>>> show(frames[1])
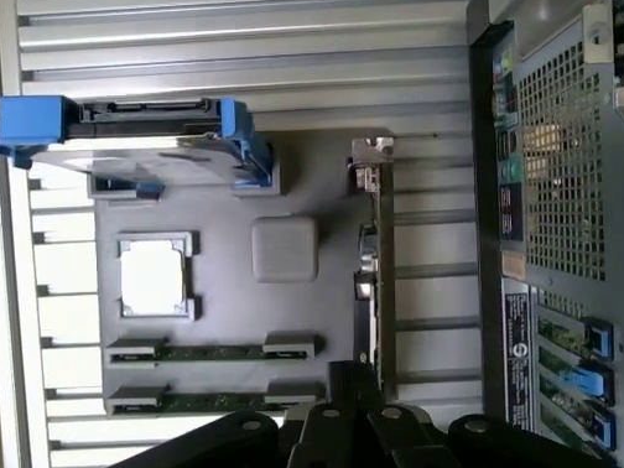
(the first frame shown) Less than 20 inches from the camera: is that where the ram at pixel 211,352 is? Yes.
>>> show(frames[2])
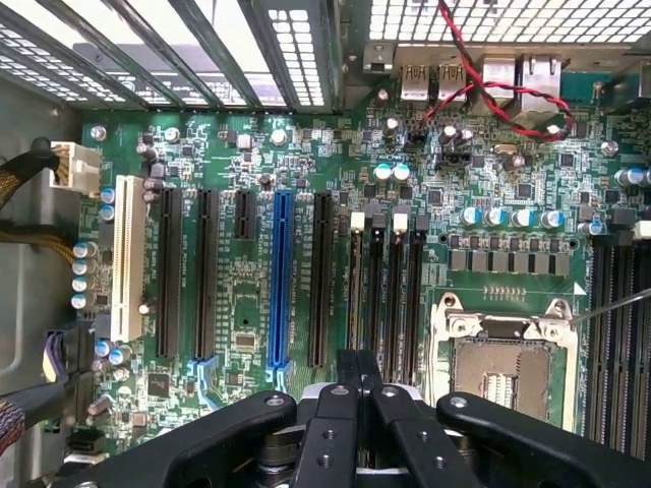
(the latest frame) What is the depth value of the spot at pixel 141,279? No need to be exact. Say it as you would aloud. Nine inches.
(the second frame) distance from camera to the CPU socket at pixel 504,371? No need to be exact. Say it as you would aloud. Eight inches.
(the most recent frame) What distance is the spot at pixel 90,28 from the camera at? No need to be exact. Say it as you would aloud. Five inches.
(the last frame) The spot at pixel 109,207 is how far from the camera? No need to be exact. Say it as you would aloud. Eight inches.
